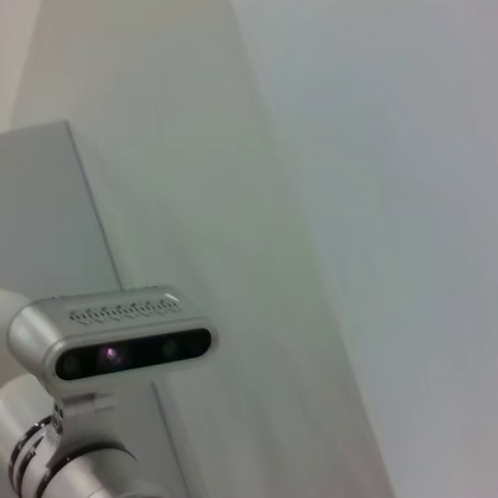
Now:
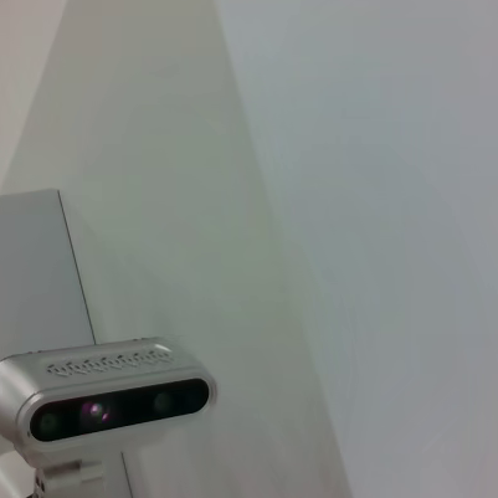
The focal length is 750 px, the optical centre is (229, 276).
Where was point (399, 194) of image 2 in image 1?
[399, 120]
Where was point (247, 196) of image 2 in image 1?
[254, 121]
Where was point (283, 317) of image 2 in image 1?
[296, 240]
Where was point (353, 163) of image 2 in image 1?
[353, 90]
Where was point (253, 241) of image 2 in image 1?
[262, 166]
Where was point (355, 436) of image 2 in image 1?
[368, 354]
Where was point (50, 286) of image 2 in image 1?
[67, 218]
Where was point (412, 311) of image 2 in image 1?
[416, 234]
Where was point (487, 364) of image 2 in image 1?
[489, 283]
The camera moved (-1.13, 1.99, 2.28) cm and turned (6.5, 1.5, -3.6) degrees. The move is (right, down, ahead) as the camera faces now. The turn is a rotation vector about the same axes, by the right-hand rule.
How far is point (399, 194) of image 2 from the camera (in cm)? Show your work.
Same point in image 1: (399, 120)
Lens distortion: small
With the camera's turn undone = (399, 120) rotated by (-6.5, -1.5, 3.6) degrees = (383, 218)
Disparity in y = 218 - 194 = 24 px
Pixels from centre = 218 - 276 = -58 px
Depth = (focal length × move down - pixels from centre × move ahead) / disparity = (750 × 1.99 - (-58) × 2.28) / 24 = (1492.5 - (-132.24)) / 24 = 1624.74 / 24 = 67.7 cm
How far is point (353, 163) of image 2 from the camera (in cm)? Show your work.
Same point in image 1: (353, 90)
Lens distortion: small
With the camera's turn undone = (353, 90) rotated by (-6.5, -1.5, 3.6) degrees = (339, 186)
Disparity in y = 186 - 163 = 23 px
Pixels from centre = 186 - 276 = -90 px
Depth = (focal length × move down - pixels from centre × move ahead) / disparity = (750 × 1.99 - (-90) × 2.28) / 23 = (1492.5 - (-205.2)) / 23 = 1697.7 / 23 = 73.8 cm
